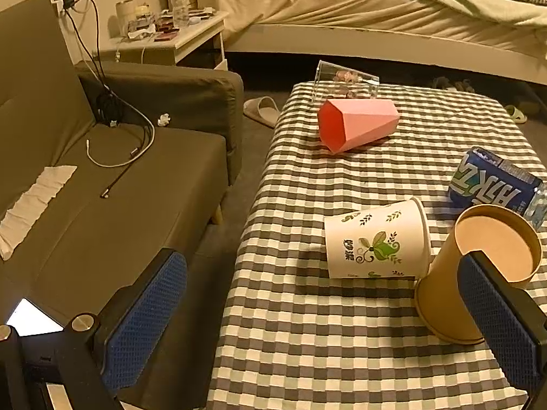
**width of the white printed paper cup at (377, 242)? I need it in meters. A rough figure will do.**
0.08

